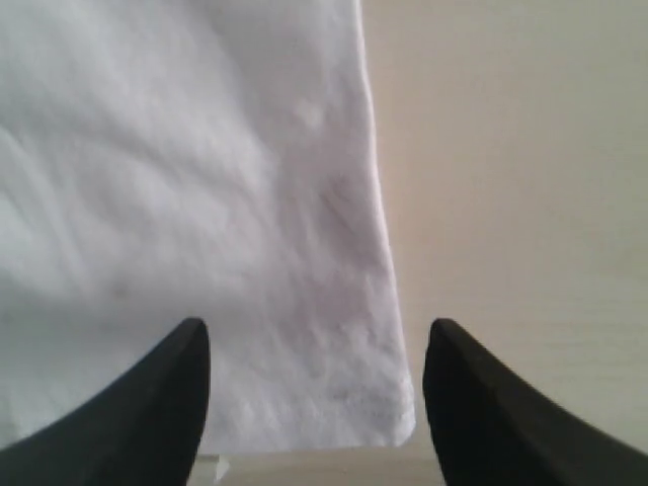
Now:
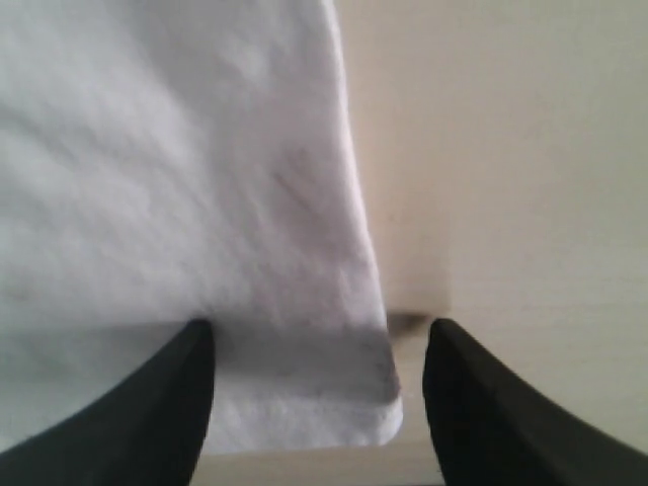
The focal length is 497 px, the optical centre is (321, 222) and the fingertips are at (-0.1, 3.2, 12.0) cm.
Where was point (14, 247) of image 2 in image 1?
[122, 252]
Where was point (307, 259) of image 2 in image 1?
[341, 267]
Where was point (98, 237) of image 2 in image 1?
[185, 247]
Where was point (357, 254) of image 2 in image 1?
[380, 262]
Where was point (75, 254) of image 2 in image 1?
[166, 261]
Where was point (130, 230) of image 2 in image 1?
[209, 242]
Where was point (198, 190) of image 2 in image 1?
[264, 212]
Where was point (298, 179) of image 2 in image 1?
[338, 200]
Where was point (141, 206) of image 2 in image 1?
[220, 222]
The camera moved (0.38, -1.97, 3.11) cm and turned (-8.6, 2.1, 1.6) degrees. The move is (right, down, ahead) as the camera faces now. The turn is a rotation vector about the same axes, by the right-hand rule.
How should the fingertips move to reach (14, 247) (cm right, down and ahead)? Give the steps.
Match in image 1: (122, 252)
Lens distortion: small
With the camera's turn undone = (122, 252) rotated by (8.6, -2.1, -1.6) degrees = (100, 183)
Shift in x = 100 - 14 = 86 px
Pixels from centre = 100 - 321 = -221 px
Depth = (focal length · move right - pixels from centre · move ahead) / shift = (497 · 0.38 - (-221) · 3.11) / 86 = (188.86 - (-687.31)) / 86 = 876.17 / 86 = 10.2 cm
Right of the camera = (x - centre x) · depth / focal length = (14 - 321) · 10.2 / 497 = -6.3 cm
Down from the camera = (y - centre y) · depth / focal length = (247 - 222) · 10.2 / 497 = 0.5 cm
Offset = (right, down, depth) - fingertips = (-6.3, 0.5, 10.2) - (-0.1, 3.2, 12.0) = (-6.2, -2.7, -1.8) cm
Is that point where the fingertips would close? no
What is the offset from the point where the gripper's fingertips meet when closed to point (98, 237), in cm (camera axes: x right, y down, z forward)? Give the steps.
Match in image 1: (185, 247)
Lens distortion: small
With the camera's turn undone = (185, 247) rotated by (8.6, -2.1, -1.6) degrees = (164, 176)
Shift in x = 164 - 98 = 66 px
Pixels from centre = 164 - 321 = -157 px
Depth = (focal length · move right - pixels from centre · move ahead) / shift = (497 · 0.38 - (-157) · 3.11) / 66 = (188.86 - (-488.27)) / 66 = 677.13 / 66 = 10.3 cm
Right of the camera = (x - centre x) · depth / focal length = (98 - 321) · 10.3 / 497 = -4.6 cm
Down from the camera = (y - centre y) · depth / focal length = (237 - 222) · 10.3 / 497 = 0.3 cm
Offset = (right, down, depth) - fingertips = (-4.6, 0.3, 10.3) - (-0.1, 3.2, 12.0) = (-4.5, -2.9, -1.7) cm
Is that point where the fingertips would close? no
